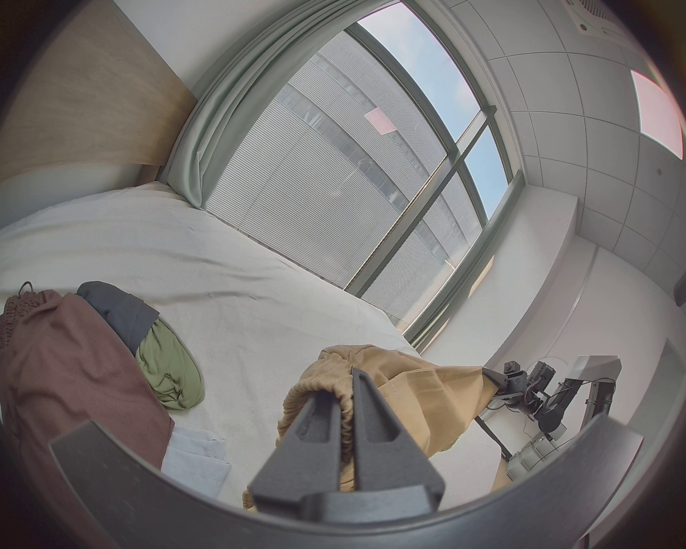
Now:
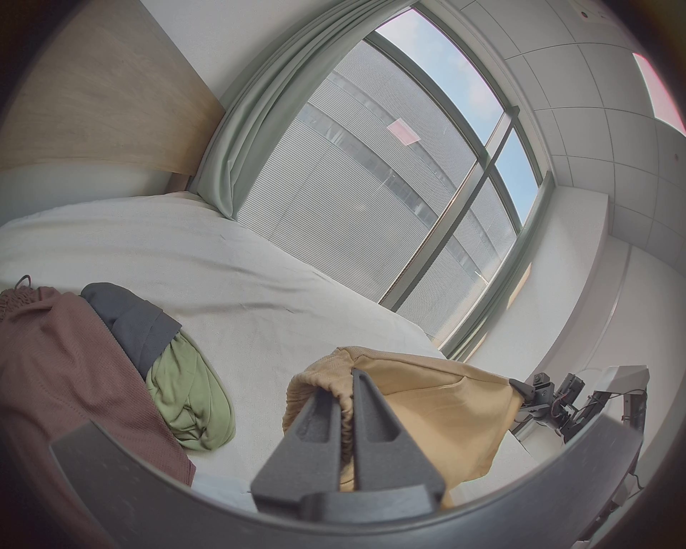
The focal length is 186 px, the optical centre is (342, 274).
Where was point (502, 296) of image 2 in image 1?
[465, 285]
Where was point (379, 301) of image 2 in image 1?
[346, 287]
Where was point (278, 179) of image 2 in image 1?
[246, 168]
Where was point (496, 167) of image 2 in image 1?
[465, 163]
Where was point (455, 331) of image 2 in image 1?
[418, 316]
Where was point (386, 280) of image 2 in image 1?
[351, 267]
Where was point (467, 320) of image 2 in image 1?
[430, 306]
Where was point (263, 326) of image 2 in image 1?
[228, 311]
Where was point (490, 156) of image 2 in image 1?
[460, 152]
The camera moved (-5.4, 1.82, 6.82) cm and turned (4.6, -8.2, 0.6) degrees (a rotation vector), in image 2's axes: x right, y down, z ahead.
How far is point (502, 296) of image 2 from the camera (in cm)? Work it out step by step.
In image 1: (465, 285)
Lens distortion: too large to triangulate
Depth by eye: about 162.4 cm
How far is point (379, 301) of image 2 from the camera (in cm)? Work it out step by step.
In image 1: (346, 287)
Lens distortion: small
With the camera's turn undone = (346, 287) rotated by (-4.6, 8.2, -0.6) degrees = (373, 302)
Shift in x = 373 - 379 = -6 px, too small to triangulate
Depth by eye: about 157.5 cm
